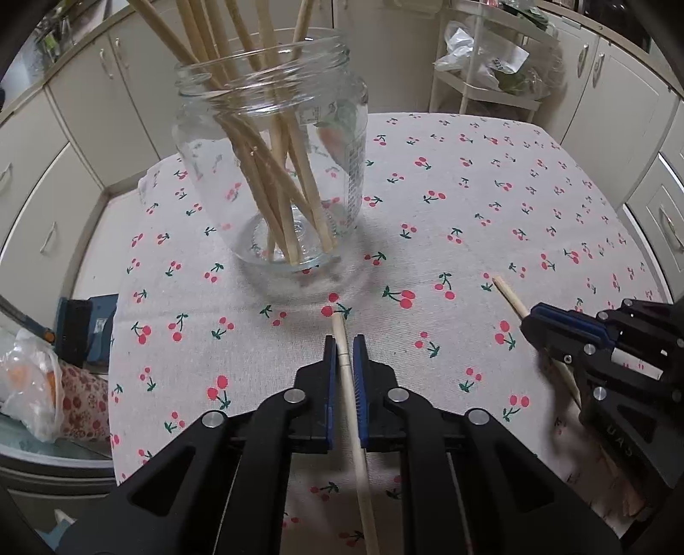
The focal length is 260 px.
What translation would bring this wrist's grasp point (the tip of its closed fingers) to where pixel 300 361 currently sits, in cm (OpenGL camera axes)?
(-2.0, -0.7, 0.6)

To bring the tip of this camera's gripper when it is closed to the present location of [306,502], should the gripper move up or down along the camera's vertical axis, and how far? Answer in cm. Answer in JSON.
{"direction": "down", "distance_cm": 7.1}

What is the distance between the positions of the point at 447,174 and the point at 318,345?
164 mm

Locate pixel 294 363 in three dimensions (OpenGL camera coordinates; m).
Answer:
(-0.023, -0.043, -0.124)

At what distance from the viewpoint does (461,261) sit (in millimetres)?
150

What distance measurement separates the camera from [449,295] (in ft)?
0.457

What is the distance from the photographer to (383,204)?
0.565ft

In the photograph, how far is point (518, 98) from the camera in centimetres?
55.7

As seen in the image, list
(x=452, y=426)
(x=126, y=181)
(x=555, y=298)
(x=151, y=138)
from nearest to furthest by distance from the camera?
(x=452, y=426) → (x=555, y=298) → (x=151, y=138) → (x=126, y=181)

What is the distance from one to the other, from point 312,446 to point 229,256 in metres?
0.129

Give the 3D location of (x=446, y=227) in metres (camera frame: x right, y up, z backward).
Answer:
(0.070, 0.033, -0.163)

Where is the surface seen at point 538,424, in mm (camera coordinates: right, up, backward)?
(110, -82, -98)

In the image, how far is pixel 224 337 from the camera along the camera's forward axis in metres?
0.131

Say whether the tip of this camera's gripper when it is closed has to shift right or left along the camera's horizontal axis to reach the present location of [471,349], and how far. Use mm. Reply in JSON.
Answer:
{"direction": "right", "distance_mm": 70}

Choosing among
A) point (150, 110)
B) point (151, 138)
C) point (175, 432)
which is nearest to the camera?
point (175, 432)

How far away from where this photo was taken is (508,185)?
0.187 metres

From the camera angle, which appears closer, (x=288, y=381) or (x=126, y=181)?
(x=288, y=381)

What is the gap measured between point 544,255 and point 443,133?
15.2 cm

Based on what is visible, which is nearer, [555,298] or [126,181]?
[555,298]

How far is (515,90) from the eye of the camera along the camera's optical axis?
1.734 ft

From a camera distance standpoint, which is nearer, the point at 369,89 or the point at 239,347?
the point at 239,347

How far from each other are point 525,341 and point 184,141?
0.196m

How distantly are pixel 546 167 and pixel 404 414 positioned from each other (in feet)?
0.978

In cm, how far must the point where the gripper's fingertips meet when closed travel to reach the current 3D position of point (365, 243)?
6.3

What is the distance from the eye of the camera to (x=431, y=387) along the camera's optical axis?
0.116m

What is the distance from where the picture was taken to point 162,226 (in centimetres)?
17.5

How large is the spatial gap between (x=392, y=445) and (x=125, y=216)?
122.6cm
